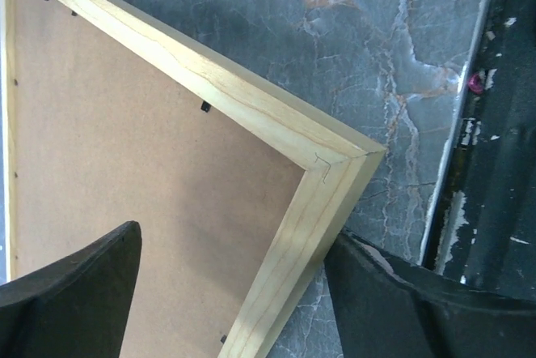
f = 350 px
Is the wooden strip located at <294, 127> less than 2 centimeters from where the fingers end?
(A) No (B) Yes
(A)
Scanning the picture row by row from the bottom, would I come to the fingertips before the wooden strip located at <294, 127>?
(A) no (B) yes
(B)
